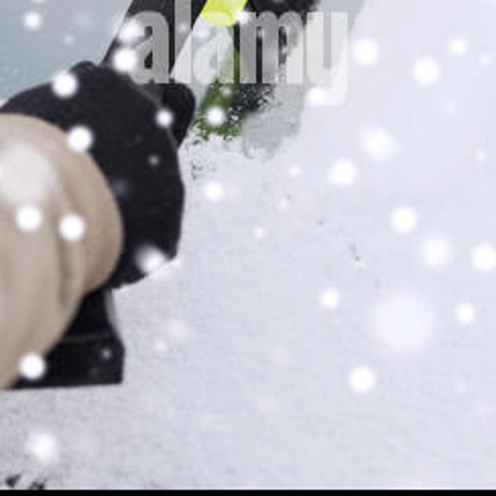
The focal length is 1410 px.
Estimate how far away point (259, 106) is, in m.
1.011
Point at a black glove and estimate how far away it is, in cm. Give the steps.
Position in the image: (127, 153)
Edges: (84, 64), (173, 255)
Size in pixels = √((173 - 84)² + (255 - 64)²) = 211 px
Actual size ≈ 10.6 cm
Depth = focal length × actual size / size in pixels = 1410 × 10.6 / 211 = 70.8 cm
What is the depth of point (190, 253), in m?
0.923
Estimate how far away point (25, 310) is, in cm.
62.2
